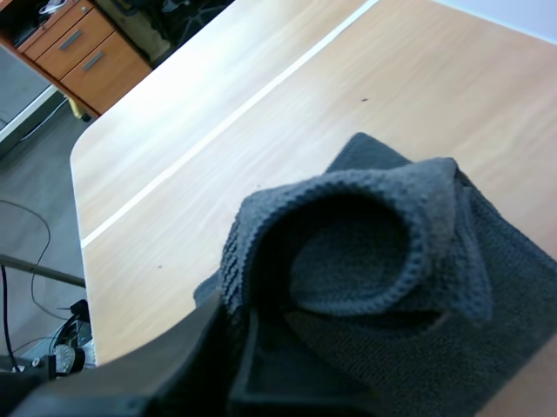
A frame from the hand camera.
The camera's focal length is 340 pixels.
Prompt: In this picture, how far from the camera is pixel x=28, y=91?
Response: 2054 mm

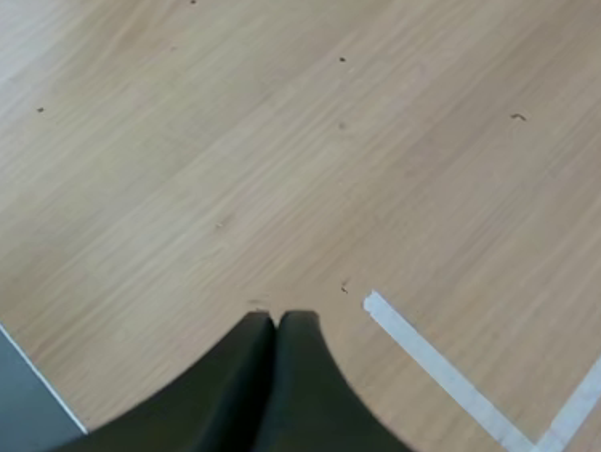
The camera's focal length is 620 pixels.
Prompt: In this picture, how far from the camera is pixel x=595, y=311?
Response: 338 mm

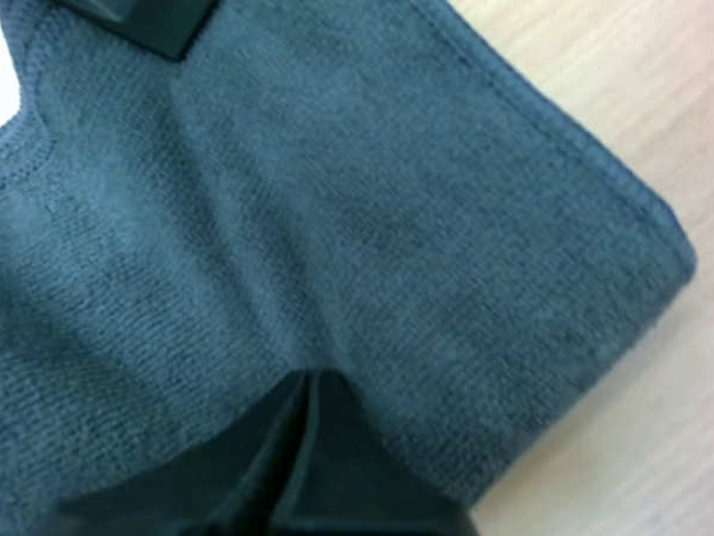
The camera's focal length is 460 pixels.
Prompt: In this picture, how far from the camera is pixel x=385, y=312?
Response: 109 mm

